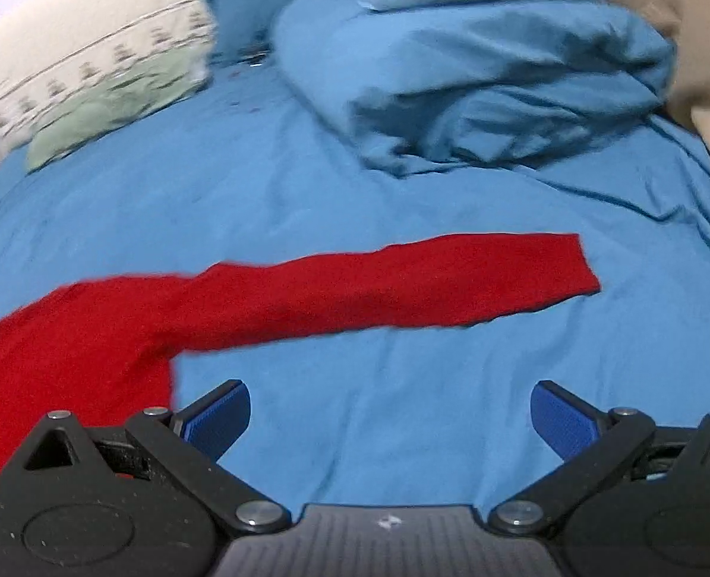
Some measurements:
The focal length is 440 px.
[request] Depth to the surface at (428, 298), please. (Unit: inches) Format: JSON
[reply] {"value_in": 14.5}
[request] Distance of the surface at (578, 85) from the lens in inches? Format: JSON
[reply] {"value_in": 19.2}
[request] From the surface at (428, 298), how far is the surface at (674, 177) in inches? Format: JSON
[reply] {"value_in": 14.9}
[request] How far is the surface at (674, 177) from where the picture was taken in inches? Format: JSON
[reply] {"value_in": 17.4}
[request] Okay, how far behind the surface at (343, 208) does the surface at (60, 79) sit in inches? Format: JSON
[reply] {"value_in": 27.7}
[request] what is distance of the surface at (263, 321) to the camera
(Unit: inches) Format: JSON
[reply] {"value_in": 15.3}
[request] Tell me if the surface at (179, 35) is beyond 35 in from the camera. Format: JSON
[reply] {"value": true}
